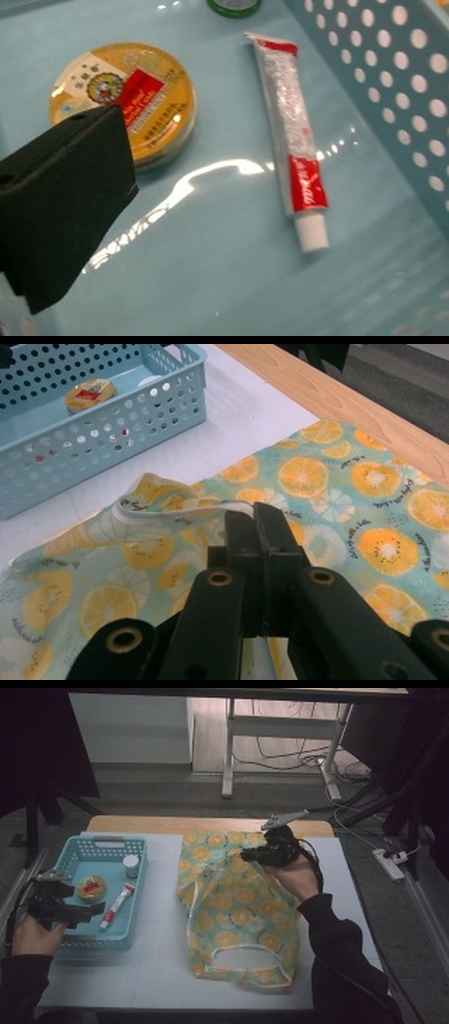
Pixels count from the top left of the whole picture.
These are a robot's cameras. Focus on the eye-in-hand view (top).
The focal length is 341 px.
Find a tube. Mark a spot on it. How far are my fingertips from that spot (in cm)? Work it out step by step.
Where the fingertips would meet: pixel (291, 133), depth ≈ 10.8 cm
Tube: pixel (291, 144), depth ≈ 17.5 cm
Forward = object depth - fingertip depth = 17.5 - 10.8 = 6.7 cm
Right of the fingertips ≈ 0.3 cm
Down from the fingertips ≈ 0.3 cm
Straight-line distance = sqrt(forward^2 + right^2 + down^2) = sqrt(6.7^2 + 0.3^2 + 0.3^2) = 6.7 cm
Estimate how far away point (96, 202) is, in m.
0.074
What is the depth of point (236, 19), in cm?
23.2
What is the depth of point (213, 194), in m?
0.182
